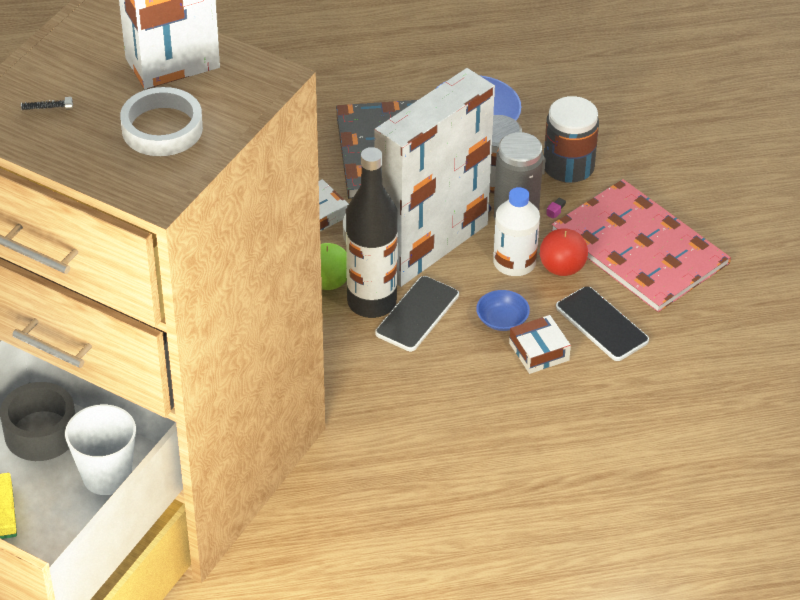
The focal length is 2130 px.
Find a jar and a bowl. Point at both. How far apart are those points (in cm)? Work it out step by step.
Jar: at (571, 139), depth ≈ 336.4 cm
Bowl: at (502, 309), depth ≈ 323.8 cm
Offset across the image ≈ 29.2 cm
Depth offset = 336.4 - 323.8 = 12.6 cm
Straight-line distance = √(offset across the image² + depth offset²) = √(29.2² + 12.6²) = 31.8 cm
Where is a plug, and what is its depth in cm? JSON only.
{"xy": [555, 208], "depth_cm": 337.2}
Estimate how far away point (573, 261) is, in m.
3.250
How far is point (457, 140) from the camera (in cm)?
316.7
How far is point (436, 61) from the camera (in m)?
3.647
